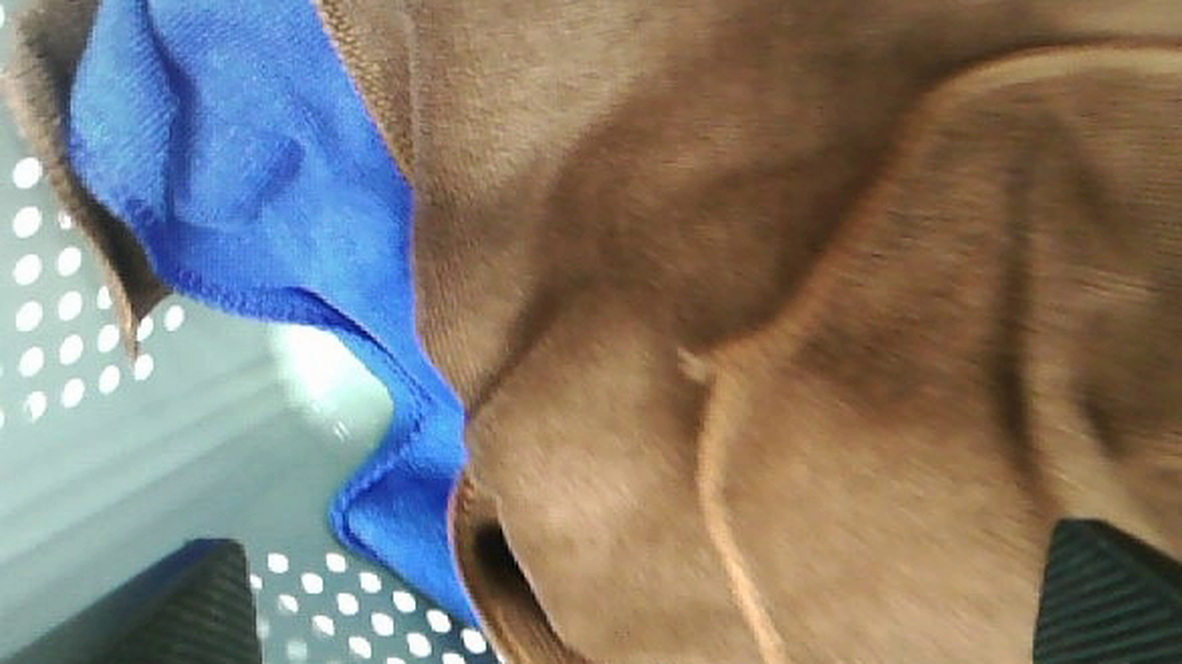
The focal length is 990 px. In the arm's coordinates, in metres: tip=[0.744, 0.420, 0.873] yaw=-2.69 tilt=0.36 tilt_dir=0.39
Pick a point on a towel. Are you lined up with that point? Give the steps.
Towel: at (222, 132)
Spot straight below the gripper: (766, 397)
Error right in the picture ≈ -0.122 m
Error up in the picture ≈ 0.038 m
Picture right, in the arm's axes = (cos(yaw), sin(yaw)) = (cos(-2.69), sin(-2.69)) = (-0.900, -0.436)
Picture up, in the arm's axes = (-sin(yaw), cos(yaw)) = (0.436, -0.900)
Move = error right · picture right + error up · picture up = -0.122 · (-0.900, -0.436) + 0.038 · (0.436, -0.900) = (0.126, 0.019) m
Target = tip + move = (0.744, 0.420) + (0.126, 0.019) = (0.870, 0.439) m
Distance to move = √(0.126² + 0.019²) = 0.127 m
Lined up (within 0.02 m)? 0.127 ≥ 0.02, so no
